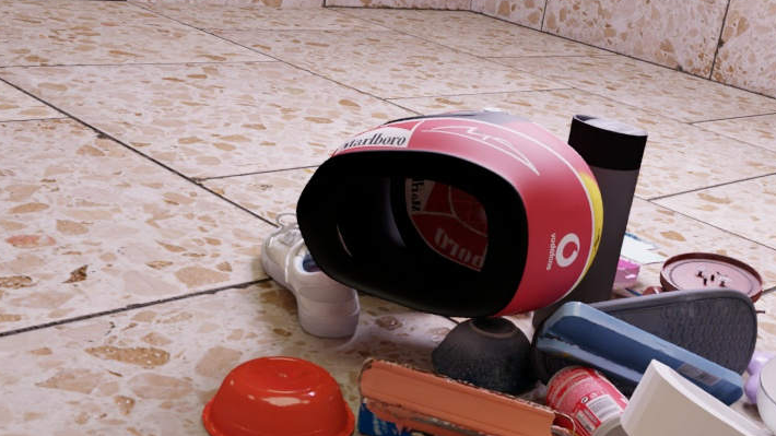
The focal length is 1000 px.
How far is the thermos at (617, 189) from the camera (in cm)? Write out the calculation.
Edges: (578, 114), (535, 335)
True size across the line of sight ≈ 24.7 cm
Size in pixels = sqrt((578 - 535)^2 + (335 - 114)^2) = 225 px
Depth = focal length * true size / size in pixels = 1000 * 24.7 / 225 = 109.8 cm
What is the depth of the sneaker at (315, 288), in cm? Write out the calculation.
Edges: (268, 236), (350, 337)
True size across the line of sight ≈ 14.3 cm
Size in pixels = sqrt((350 - 268)^2 + (337 - 236)^2) = 130 px
Depth = focal length * true size / size in pixels = 1000 * 14.3 / 130 = 110.0 cm
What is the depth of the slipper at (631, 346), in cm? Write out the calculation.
Edges: (538, 334), (754, 353)
True size across the line of sight ≈ 22.5 cm
Size in pixels = sqrt((754 - 538)^2 + (353 - 334)^2) = 217 px
Depth = focal length * true size / size in pixels = 1000 * 22.5 / 217 = 103.7 cm
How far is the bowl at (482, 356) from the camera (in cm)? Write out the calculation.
Edges: (430, 356), (531, 356)
True size across the line of sight ≈ 10.1 cm
Size in pixels = 531 - 430 = 101 px
Depth = focal length * true size / size in pixels = 1000 * 10.1 / 101 = 100.0 cm
